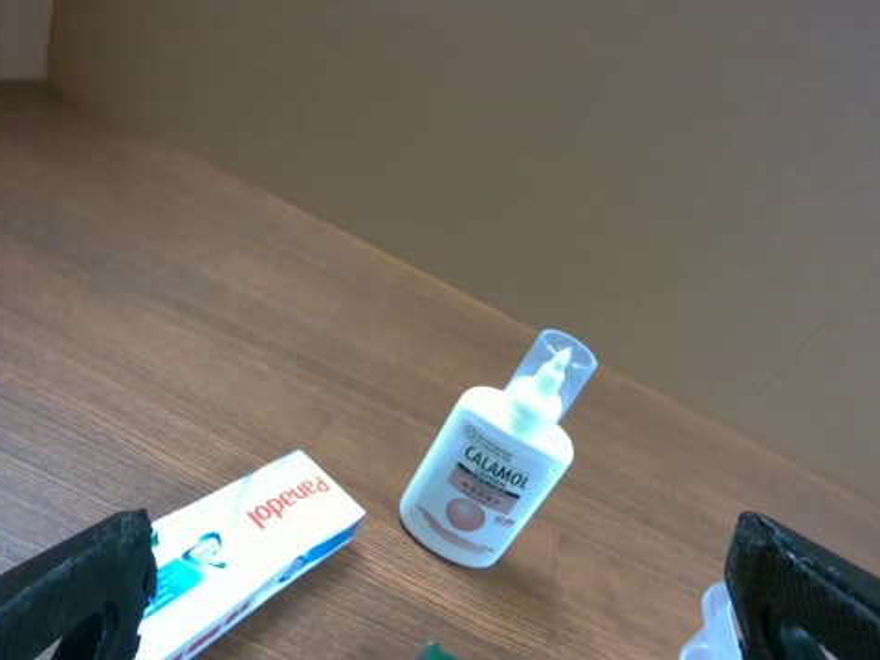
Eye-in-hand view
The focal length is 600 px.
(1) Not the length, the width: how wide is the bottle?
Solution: 2.5 inches.
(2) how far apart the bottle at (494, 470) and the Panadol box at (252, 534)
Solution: 4.5 inches.
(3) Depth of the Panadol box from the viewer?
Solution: 9.9 inches.
